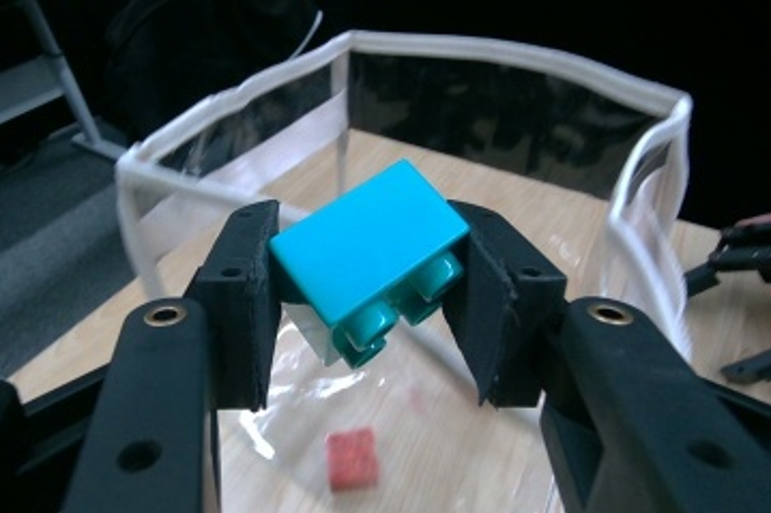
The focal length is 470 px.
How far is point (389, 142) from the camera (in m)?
0.61
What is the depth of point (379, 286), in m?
0.09
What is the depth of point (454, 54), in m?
0.30
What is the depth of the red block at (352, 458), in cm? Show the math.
Real size ≈ 3.0 cm
Endpoints: (326, 462), (373, 456)
Size in the image = √((373 − 326)² + (462 − 456)²) = 47 px
Distance = focal length × real size / size in the image = 470 × 3.0 / 47 = 30.0 cm
